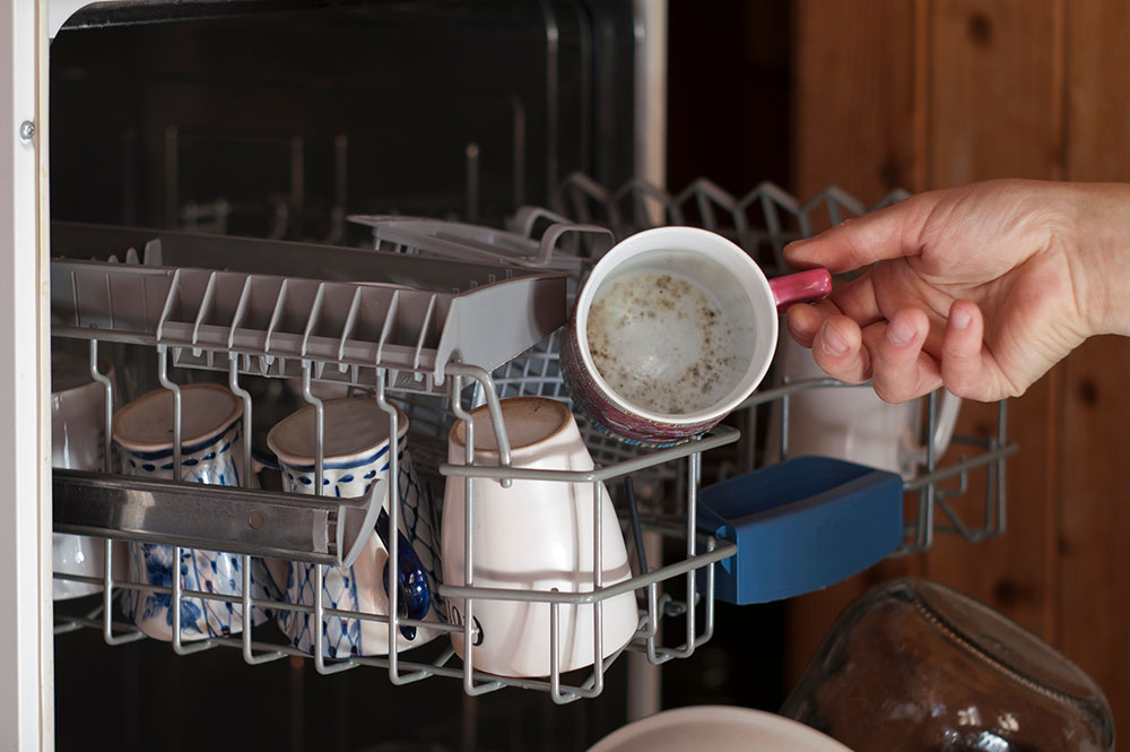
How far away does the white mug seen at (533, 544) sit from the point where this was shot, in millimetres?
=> About 723 mm
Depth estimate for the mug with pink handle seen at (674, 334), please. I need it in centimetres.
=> About 76.5 cm
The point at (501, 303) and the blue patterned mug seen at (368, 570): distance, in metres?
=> About 0.128 m
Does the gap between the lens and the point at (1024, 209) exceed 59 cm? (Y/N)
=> Y
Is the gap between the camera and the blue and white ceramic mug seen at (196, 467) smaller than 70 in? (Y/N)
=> Y
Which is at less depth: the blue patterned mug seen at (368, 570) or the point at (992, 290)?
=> The blue patterned mug seen at (368, 570)
